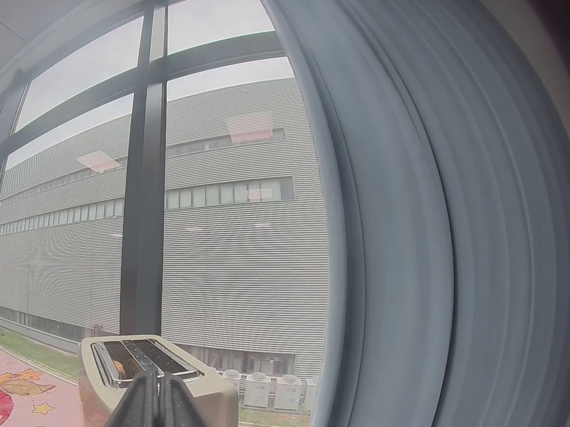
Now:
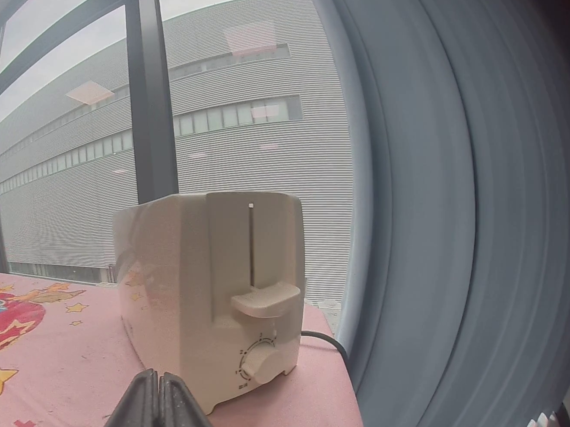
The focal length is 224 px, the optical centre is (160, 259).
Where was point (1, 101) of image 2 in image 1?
[14, 154]
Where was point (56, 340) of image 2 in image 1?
out of view
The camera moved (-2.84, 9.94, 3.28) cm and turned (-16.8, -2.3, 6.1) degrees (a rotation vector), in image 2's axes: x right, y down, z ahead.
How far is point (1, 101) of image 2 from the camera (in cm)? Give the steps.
Match in image 1: (14, 154)
Lens distortion: too large to triangulate
Estimated depth ≈ 119.5 cm
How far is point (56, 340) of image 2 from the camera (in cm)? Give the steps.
Match in image 1: out of view, so can't triangulate
Estimated depth ≈ 26.7 cm
